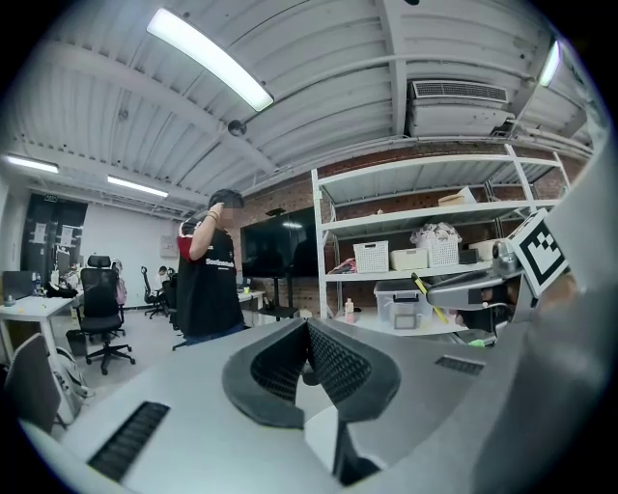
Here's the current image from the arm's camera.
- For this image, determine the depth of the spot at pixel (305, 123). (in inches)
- About 62 in.
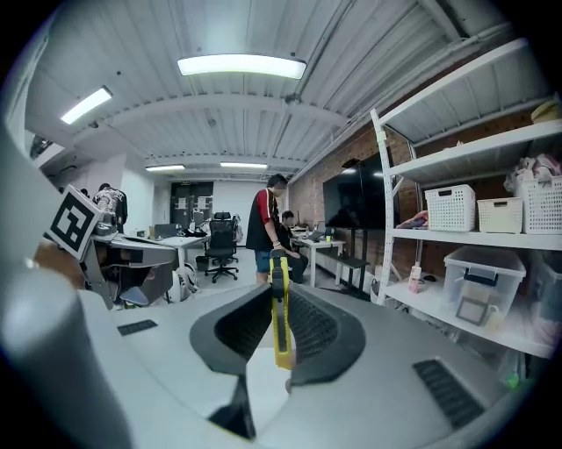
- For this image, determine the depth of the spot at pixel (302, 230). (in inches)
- About 132 in.
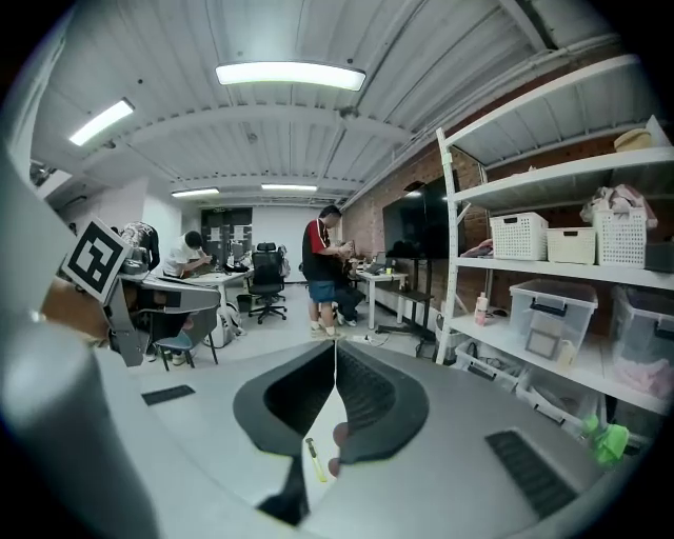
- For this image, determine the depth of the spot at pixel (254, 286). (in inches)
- About 96 in.
